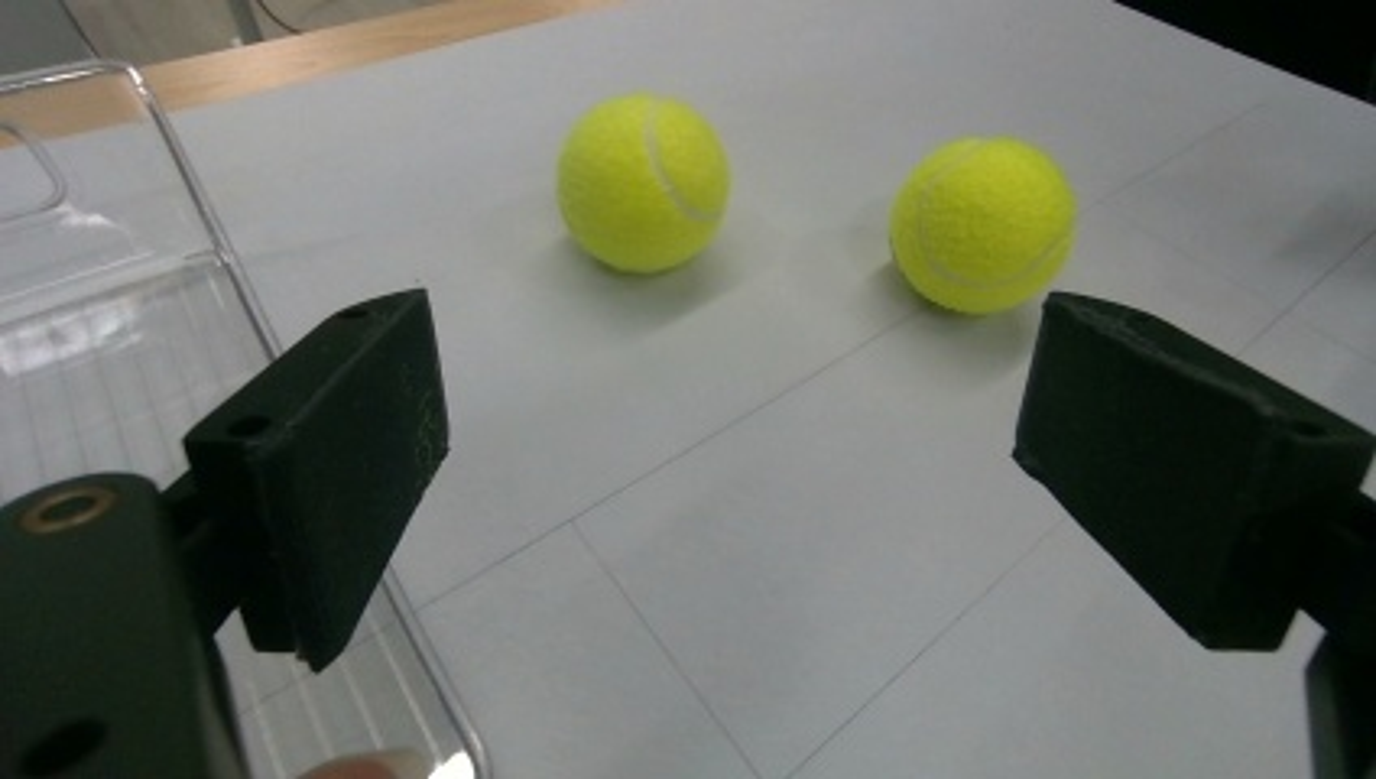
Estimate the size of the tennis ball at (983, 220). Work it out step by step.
Actual span ≈ 6.1 cm
Edge pixels: (983, 141), (983, 313)
Apparent span = 313 − 141 = 172 px
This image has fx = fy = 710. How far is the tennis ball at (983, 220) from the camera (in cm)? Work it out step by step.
Distance = focal length × actual span / apparent span = 710 × 6.1 / 172 = 25.2 cm
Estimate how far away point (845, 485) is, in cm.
23.1
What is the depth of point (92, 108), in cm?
37.2
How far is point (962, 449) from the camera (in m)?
0.24
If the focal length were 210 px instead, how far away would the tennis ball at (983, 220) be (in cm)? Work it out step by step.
Distance = focal length × actual span / apparent span = 210 × 6.1 / 172 = 7.4 cm
